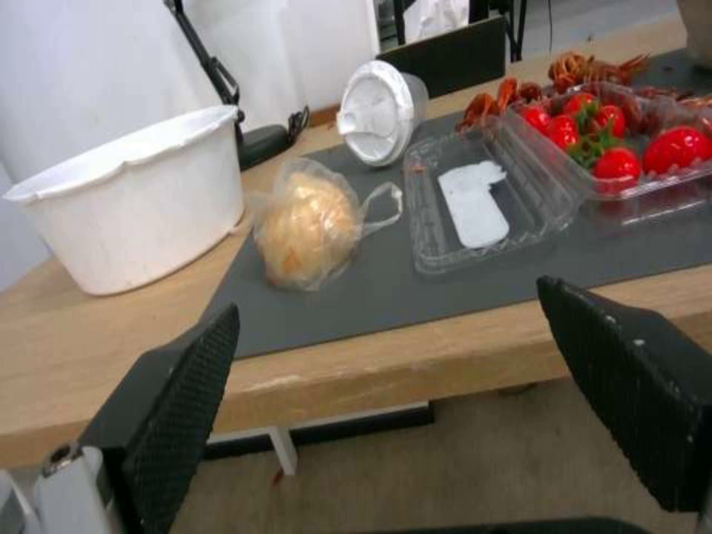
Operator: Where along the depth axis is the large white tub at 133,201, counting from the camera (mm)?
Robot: The depth is 324 mm.
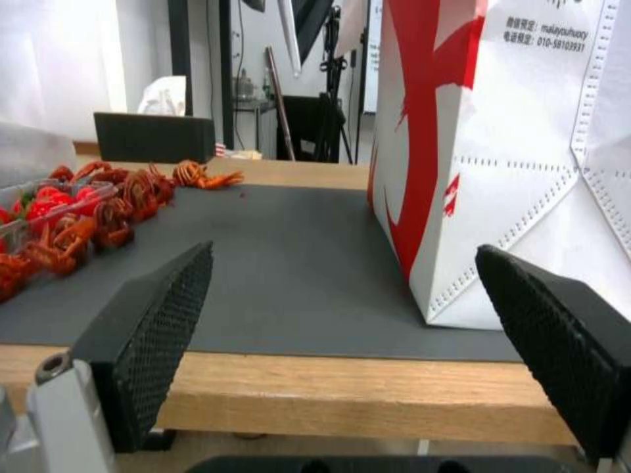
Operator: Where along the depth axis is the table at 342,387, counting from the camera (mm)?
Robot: The depth is 188 mm.
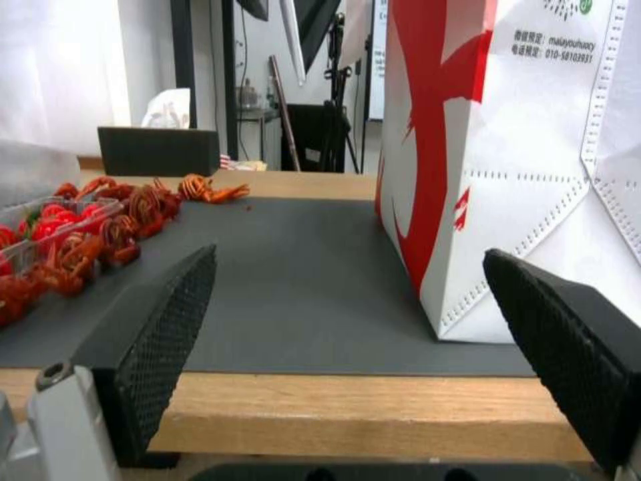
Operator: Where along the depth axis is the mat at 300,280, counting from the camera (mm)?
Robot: The depth is 320 mm.
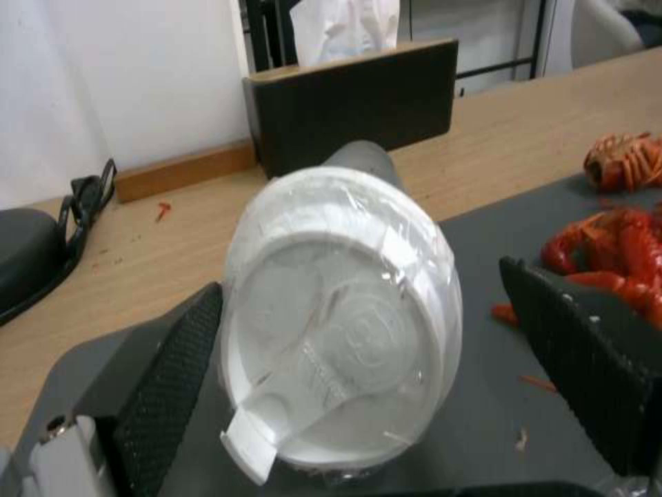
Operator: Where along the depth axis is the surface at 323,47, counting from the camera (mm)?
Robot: The depth is 371 mm.
